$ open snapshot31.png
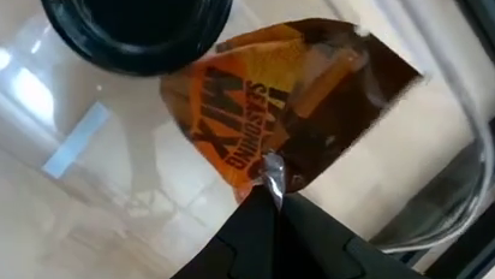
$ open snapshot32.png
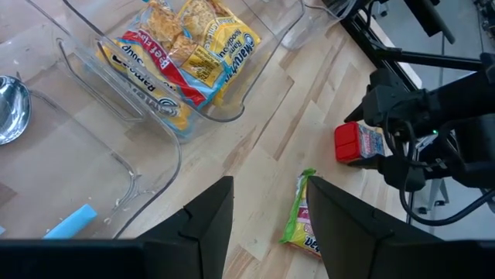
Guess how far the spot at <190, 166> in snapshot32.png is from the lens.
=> It's about 0.295 metres away.
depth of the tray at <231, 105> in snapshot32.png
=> About 0.354 metres from the camera.
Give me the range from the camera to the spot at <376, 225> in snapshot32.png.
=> Maybe 0.064 metres.
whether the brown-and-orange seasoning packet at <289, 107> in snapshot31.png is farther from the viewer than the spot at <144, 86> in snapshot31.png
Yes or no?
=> No.
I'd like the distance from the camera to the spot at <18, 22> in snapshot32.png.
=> 0.243 metres.
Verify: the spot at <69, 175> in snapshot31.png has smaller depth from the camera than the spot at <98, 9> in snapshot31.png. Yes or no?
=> No.
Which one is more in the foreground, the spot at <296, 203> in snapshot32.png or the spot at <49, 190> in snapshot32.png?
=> The spot at <49, 190> in snapshot32.png is closer to the camera.
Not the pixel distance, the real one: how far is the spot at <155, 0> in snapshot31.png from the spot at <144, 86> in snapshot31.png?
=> It's about 0.113 metres.
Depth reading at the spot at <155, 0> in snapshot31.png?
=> Looks like 0.092 metres.
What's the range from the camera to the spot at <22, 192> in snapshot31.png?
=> About 0.197 metres from the camera.
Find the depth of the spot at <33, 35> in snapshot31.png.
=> Looks like 0.181 metres.
